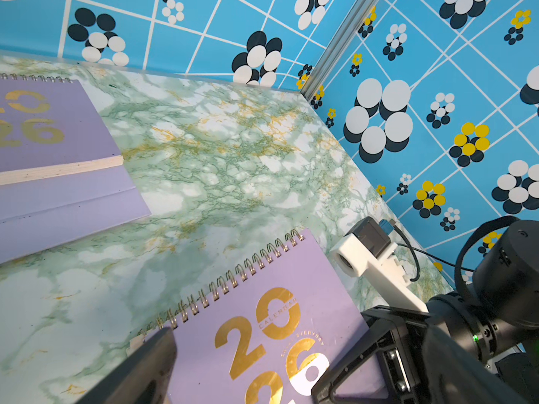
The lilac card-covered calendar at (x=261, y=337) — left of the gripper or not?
yes
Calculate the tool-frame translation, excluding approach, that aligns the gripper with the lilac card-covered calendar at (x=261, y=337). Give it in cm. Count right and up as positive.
-2.6, -9.3
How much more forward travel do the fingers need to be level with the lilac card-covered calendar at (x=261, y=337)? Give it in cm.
6.8
